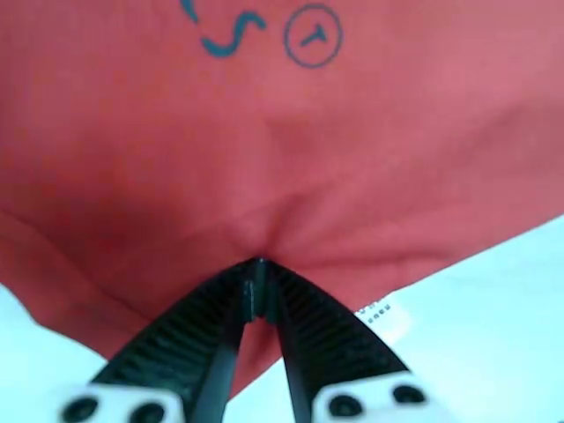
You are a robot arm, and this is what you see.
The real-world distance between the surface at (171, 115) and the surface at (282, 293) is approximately 0.056 m.
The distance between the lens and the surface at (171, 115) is 0.101 m.
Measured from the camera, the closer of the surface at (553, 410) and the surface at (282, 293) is the surface at (282, 293).
